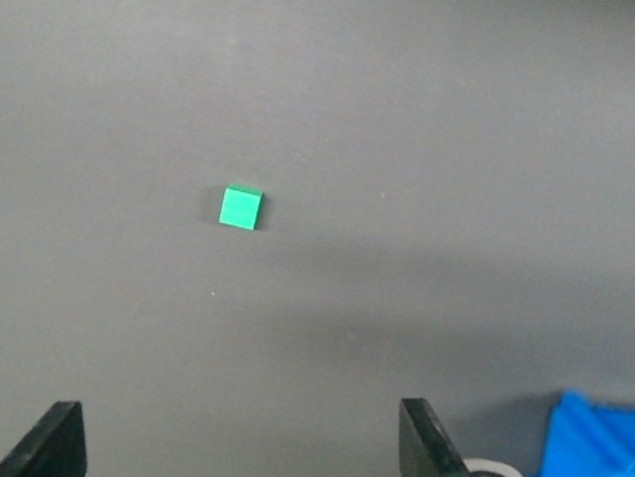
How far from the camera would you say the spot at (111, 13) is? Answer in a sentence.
Its depth is about 0.522 m.

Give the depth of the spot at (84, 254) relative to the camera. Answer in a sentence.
The depth is 0.579 m.

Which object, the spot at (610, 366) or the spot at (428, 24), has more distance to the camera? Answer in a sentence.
The spot at (610, 366) lies farther out.

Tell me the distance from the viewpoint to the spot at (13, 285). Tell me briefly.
Looks like 0.585 m.

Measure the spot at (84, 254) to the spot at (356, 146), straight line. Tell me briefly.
Estimated: 0.316 m.

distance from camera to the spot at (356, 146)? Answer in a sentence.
I'd say 0.562 m.

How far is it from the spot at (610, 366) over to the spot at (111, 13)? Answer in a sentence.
My estimate is 0.654 m.

